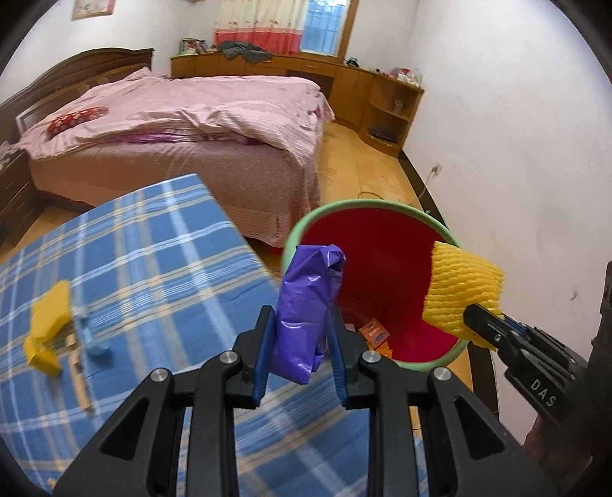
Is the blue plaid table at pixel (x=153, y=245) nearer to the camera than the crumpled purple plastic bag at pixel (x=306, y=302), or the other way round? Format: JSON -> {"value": "crumpled purple plastic bag"}
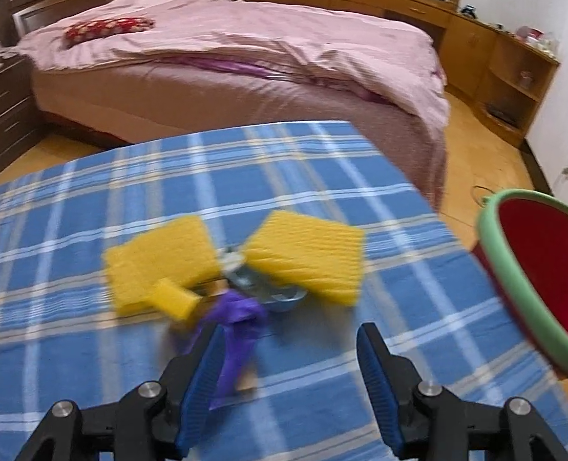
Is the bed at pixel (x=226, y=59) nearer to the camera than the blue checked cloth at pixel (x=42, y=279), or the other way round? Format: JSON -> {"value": "blue checked cloth"}
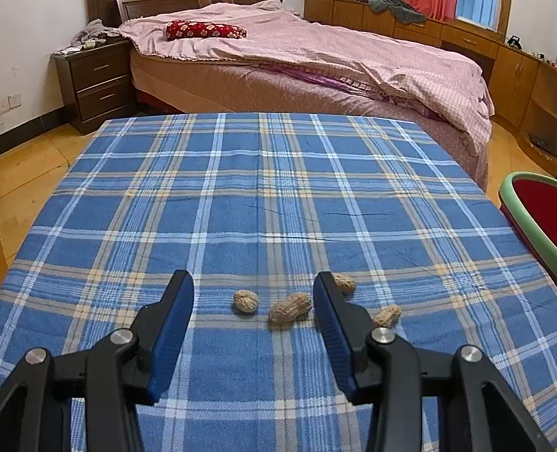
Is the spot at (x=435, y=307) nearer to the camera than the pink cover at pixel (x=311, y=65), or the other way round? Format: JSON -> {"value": "spot at (x=435, y=307)"}
